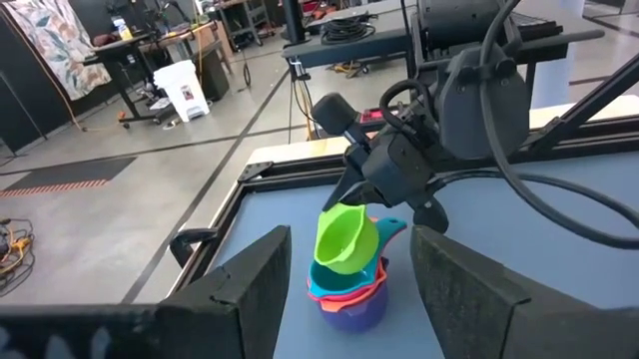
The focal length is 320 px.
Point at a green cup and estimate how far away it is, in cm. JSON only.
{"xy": [349, 255], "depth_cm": 29.9}
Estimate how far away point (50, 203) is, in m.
2.847
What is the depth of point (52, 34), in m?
4.515
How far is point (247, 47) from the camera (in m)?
6.064
